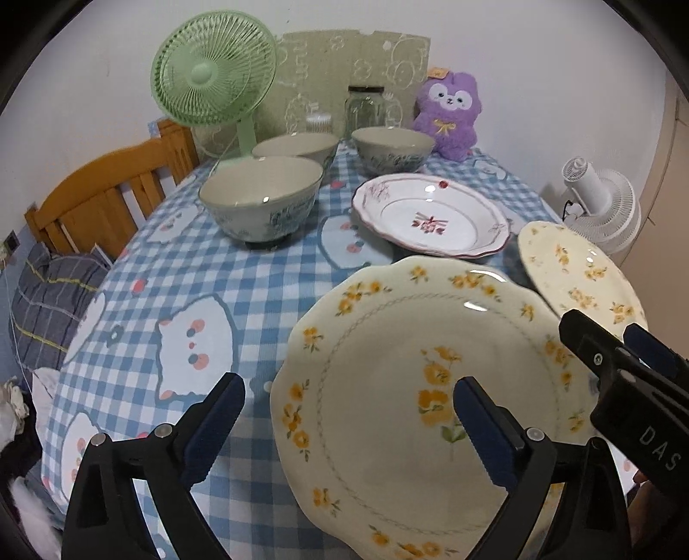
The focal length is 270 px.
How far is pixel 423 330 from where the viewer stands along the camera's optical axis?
191 millimetres

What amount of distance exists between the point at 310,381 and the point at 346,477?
0.06 m

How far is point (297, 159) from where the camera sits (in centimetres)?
26.7

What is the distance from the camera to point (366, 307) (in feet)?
0.62

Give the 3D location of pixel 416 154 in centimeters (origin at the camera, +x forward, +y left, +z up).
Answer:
(31.1, -9.4, 20.0)

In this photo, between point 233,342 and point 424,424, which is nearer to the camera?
point 424,424

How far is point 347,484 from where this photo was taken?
12.0cm

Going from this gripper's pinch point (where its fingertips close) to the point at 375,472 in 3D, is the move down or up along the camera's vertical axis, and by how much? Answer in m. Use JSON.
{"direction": "down", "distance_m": 0.063}

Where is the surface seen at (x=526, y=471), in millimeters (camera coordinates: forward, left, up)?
(47, -47, -45)

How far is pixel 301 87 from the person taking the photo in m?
0.43

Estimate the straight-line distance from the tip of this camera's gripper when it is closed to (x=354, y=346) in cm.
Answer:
4.8

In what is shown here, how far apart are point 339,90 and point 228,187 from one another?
40.7cm

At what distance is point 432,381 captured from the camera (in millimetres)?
166

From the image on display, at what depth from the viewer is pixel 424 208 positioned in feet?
1.01

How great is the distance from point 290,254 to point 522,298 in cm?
21.9

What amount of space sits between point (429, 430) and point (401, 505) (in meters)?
0.05

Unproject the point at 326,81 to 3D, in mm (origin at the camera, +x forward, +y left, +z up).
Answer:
(426, 46, 477)

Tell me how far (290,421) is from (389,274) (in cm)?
12.4

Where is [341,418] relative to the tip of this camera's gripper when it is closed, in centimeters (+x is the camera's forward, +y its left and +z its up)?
(2.0, 0.4, -3.6)

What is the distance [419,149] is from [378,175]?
9.7 cm

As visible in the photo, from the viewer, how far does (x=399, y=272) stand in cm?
19.8

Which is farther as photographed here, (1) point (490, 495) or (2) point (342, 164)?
(2) point (342, 164)

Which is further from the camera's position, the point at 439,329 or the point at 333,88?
the point at 333,88

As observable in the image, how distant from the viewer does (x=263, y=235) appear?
0.23m

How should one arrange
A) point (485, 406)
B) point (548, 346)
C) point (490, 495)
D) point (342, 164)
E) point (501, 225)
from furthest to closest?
point (342, 164) > point (501, 225) > point (548, 346) > point (490, 495) > point (485, 406)

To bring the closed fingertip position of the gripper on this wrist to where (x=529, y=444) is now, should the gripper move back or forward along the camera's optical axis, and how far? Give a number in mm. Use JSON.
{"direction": "back", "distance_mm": 73}

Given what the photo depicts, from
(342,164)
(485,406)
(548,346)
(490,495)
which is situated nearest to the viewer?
(485,406)
